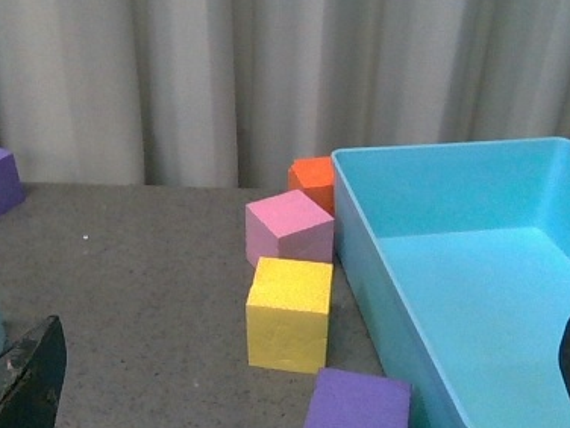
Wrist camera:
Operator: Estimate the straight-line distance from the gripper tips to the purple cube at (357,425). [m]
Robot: Distance is 0.267 meters.
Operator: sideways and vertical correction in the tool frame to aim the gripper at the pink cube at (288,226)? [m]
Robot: In the gripper frame, pointing the fingers straight at the pink cube at (288,226) calls for a shift of 0.023 meters to the right and 0.208 meters down.
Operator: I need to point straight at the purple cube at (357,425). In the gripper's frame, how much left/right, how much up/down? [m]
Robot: You'd move 0.051 meters to the right and 0.212 meters down.
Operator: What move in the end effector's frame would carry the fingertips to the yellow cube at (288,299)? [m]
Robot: The hand-frame displacement from the fingertips to the yellow cube at (288,299) is 0.018 meters to the right, 0.205 meters down and 0.256 meters forward.
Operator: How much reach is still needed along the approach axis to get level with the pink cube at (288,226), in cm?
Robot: Around 35.4 centimeters to go.
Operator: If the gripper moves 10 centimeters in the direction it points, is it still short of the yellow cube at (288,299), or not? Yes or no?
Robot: yes
